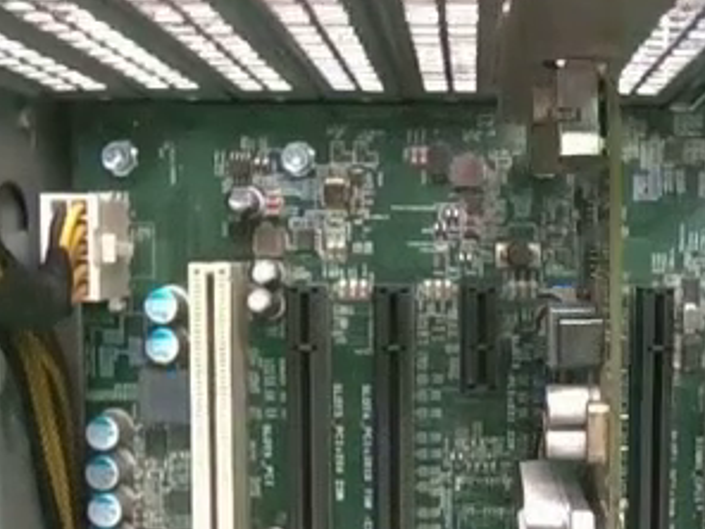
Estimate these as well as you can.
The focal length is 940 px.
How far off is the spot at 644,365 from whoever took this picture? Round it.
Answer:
8 inches
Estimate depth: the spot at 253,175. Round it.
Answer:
9 inches
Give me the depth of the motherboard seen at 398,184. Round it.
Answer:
9 inches
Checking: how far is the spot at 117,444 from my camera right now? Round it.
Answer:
9 inches
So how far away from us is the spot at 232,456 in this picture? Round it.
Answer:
9 inches
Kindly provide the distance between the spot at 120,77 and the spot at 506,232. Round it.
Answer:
4 inches
